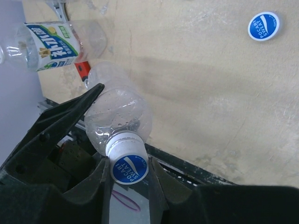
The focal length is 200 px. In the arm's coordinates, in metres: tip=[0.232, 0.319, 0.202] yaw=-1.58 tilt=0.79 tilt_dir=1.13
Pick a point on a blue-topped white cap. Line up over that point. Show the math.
Blue-topped white cap: at (129, 168)
Where the gripper would land: (130, 164)
Offset right in the image: about 0.005 m
Offset up in the image: about 0.003 m
Image right, in the arm's axes = (cos(yaw), sin(yaw)) = (cos(-1.58), sin(-1.58)) = (-0.009, -1.000)
Image up, in the arm's axes = (-sin(yaw), cos(yaw)) = (1.000, -0.009)
Move = offset right * image right + offset up * image up = 0.005 * (-0.009, -1.000) + 0.003 * (1.000, -0.009) = (0.003, -0.005) m
Goal = tip + move = (0.232, 0.319) + (0.003, -0.005) = (0.235, 0.314) m
Distance to move = sqrt(0.003^2 + (-0.005)^2) = 0.006 m
Already lined up (within 0.02 m)? 0.006 < 0.02, so yes
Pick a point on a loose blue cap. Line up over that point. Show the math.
Loose blue cap: at (264, 26)
Where the gripper would land: (130, 164)
Offset right in the image: about 0.028 m
Offset up in the image: about 0.089 m
Image right, in the arm's axes = (cos(yaw), sin(yaw)) = (cos(-1.58), sin(-1.58)) = (-0.009, -1.000)
Image up, in the arm's axes = (-sin(yaw), cos(yaw)) = (1.000, -0.009)
Move = offset right * image right + offset up * image up = 0.028 * (-0.009, -1.000) + 0.089 * (1.000, -0.009) = (0.089, -0.029) m
Goal = tip + move = (0.232, 0.319) + (0.089, -0.029) = (0.321, 0.290) m
Distance to move = sqrt(0.089^2 + (-0.029)^2) = 0.094 m
Already lined up (within 0.02 m)? 0.094 >= 0.02, so no
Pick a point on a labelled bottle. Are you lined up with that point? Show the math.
Labelled bottle: at (44, 46)
Where the gripper would land: (130, 164)
Offset right in the image: about -0.228 m
Offset up in the image: about 0.060 m
Image right, in the arm's axes = (cos(yaw), sin(yaw)) = (cos(-1.58), sin(-1.58)) = (-0.009, -1.000)
Image up, in the arm's axes = (-sin(yaw), cos(yaw)) = (1.000, -0.009)
Move = offset right * image right + offset up * image up = -0.228 * (-0.009, -1.000) + 0.060 * (1.000, -0.009) = (0.062, 0.227) m
Goal = tip + move = (0.232, 0.319) + (0.062, 0.227) = (0.294, 0.546) m
Distance to move = sqrt(0.062^2 + 0.227^2) = 0.235 m
Lined up (within 0.02 m)? 0.235 >= 0.02, so no
